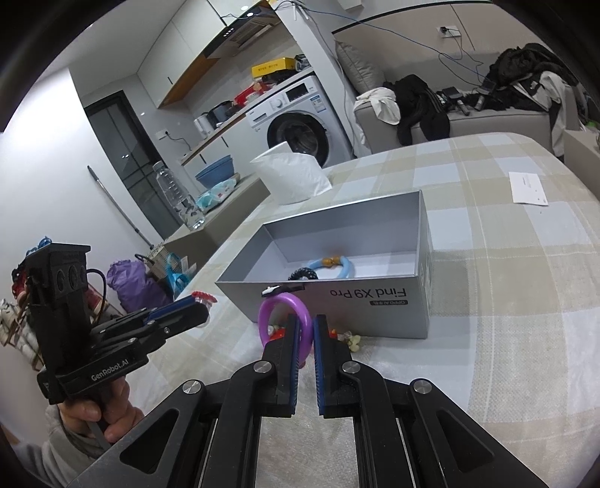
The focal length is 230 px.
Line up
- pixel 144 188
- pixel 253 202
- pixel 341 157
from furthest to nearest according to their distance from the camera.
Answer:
pixel 144 188
pixel 341 157
pixel 253 202

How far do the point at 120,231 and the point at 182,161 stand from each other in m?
1.267

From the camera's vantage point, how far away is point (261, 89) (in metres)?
1.466

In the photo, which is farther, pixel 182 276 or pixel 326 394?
pixel 182 276

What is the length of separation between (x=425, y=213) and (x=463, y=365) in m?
0.119

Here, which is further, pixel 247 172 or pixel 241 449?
pixel 247 172

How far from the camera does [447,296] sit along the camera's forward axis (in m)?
0.155

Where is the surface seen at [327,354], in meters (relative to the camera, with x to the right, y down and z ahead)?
(0.008, 0.037, 0.087)

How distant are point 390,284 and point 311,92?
1461 millimetres

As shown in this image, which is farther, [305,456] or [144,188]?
[144,188]

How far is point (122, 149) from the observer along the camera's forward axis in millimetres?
1530

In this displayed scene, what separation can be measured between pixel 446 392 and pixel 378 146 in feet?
4.036

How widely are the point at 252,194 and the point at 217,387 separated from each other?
0.635m

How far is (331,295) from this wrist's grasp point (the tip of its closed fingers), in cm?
2.6

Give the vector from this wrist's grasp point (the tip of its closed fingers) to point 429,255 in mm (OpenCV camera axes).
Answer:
(90, -40, 25)

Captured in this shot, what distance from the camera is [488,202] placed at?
0.200 meters

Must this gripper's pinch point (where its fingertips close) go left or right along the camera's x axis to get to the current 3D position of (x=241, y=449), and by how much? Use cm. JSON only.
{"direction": "left", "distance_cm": 1.7}

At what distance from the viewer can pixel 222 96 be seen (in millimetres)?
1861

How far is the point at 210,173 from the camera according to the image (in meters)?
0.742

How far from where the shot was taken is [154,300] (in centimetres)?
113.3

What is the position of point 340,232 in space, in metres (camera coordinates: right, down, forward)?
(0.034, -0.029, 0.231)

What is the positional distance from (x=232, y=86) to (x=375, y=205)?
2.455m

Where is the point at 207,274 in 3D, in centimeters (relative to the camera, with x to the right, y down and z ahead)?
(-18.6, 2.6, 40.4)

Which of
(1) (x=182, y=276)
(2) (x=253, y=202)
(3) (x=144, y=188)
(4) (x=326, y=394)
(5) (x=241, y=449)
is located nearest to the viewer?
(5) (x=241, y=449)

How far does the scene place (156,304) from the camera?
1.144m

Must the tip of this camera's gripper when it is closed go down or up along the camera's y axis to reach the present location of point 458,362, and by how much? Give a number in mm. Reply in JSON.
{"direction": "down", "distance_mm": 29}

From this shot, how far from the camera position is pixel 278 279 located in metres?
0.281
